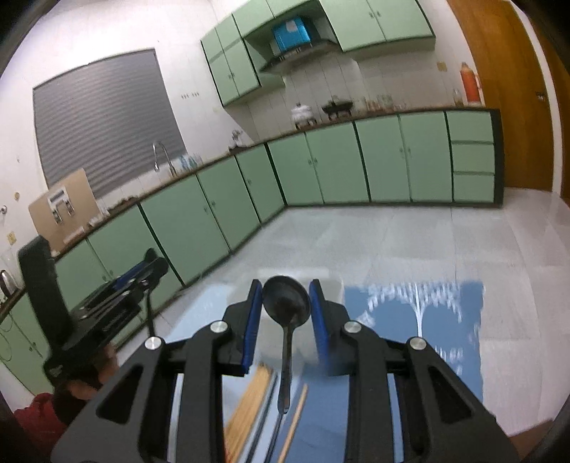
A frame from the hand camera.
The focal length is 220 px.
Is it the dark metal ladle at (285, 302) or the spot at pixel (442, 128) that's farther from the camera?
The spot at pixel (442, 128) sits farther back.

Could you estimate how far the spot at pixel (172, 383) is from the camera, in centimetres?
That's 6.3 centimetres.

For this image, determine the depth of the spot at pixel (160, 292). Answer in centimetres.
About 134.9 centimetres from the camera.

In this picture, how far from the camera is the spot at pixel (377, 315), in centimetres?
Around 31.8 centimetres.

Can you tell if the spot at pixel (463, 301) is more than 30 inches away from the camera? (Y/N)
N

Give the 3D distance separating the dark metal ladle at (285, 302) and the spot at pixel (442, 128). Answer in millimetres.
Straight line: 1665 millimetres.

